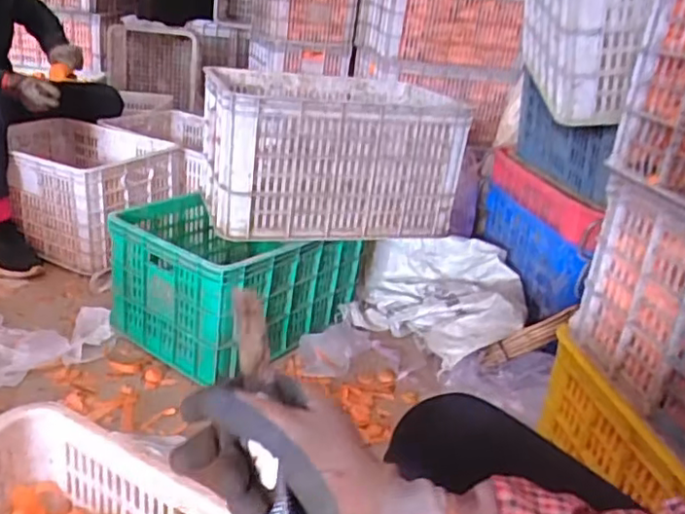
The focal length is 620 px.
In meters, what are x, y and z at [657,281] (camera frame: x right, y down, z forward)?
(0.382, 0.029, 0.778)

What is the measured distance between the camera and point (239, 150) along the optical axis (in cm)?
111.5

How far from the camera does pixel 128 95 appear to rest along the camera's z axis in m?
2.18

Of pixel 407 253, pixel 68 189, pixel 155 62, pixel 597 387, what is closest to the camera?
pixel 597 387

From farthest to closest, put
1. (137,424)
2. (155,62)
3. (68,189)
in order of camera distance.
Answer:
(155,62) → (68,189) → (137,424)

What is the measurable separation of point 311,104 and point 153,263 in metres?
0.43

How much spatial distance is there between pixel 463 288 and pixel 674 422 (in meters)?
0.70

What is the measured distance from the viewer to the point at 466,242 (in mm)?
1577

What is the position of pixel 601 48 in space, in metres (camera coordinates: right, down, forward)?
(0.439, -0.355, 1.060)

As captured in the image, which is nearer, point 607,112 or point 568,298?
point 607,112

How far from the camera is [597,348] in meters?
0.87

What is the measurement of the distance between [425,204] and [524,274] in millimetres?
369

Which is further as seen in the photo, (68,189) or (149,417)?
(68,189)

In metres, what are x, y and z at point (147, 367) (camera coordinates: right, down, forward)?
(-0.375, 0.212, 1.176)

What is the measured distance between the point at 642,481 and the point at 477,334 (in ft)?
1.72

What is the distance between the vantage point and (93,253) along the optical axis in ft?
4.83

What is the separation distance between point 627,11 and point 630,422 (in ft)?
2.15

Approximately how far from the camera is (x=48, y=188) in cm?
145.4

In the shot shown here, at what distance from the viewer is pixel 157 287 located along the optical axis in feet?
3.88

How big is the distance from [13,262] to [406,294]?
0.93 metres

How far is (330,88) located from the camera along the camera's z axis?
1.44 meters

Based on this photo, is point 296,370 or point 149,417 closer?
point 149,417

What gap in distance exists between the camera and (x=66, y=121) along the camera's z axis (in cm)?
178.7
